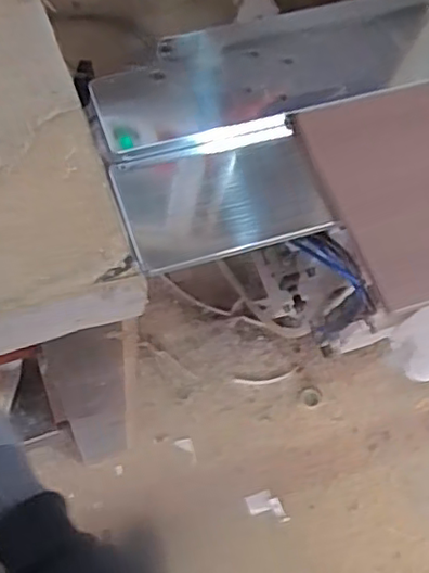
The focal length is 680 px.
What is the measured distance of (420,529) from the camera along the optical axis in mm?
1584

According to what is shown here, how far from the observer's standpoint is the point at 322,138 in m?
0.740

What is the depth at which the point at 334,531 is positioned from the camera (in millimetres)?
1555

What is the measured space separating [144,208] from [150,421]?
52.5 centimetres

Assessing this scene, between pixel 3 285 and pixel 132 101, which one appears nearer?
pixel 3 285

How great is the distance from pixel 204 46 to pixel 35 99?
8.11 inches

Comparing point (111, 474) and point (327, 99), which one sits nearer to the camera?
point (327, 99)

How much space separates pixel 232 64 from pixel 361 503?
114.7 centimetres

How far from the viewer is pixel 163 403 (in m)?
1.624

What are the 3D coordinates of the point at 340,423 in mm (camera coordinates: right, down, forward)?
(299, 328, 1643)

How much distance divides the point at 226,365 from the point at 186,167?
55.3cm

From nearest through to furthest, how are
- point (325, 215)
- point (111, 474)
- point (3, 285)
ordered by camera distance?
point (3, 285), point (325, 215), point (111, 474)

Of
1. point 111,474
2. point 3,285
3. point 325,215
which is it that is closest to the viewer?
point 3,285

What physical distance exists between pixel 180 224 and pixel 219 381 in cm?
42.6

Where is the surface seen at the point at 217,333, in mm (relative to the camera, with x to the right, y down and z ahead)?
(5, 117, 1682)

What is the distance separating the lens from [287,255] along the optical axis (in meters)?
0.918

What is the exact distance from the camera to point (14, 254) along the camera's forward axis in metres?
0.687

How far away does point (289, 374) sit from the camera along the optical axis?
1.673m

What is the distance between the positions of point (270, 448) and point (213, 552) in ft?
0.880

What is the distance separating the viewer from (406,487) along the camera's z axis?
63.83 inches

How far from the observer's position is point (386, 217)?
716 mm

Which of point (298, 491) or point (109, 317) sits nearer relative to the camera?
point (109, 317)

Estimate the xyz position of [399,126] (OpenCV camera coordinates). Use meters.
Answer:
(0.200, -0.174, 0.757)
